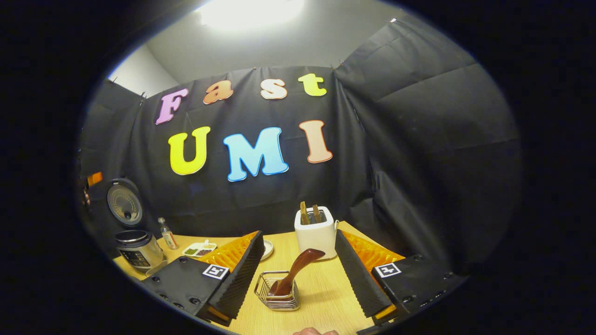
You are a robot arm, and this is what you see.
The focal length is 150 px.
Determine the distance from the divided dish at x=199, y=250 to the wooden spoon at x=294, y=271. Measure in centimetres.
59.2 centimetres
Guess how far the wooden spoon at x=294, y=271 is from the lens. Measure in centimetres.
19.3 centimetres
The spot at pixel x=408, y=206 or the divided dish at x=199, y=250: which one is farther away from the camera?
the spot at pixel x=408, y=206
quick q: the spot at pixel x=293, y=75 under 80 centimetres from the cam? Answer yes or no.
no
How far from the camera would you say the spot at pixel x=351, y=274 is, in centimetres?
8.0 centimetres
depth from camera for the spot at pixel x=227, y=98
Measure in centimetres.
83.1 centimetres
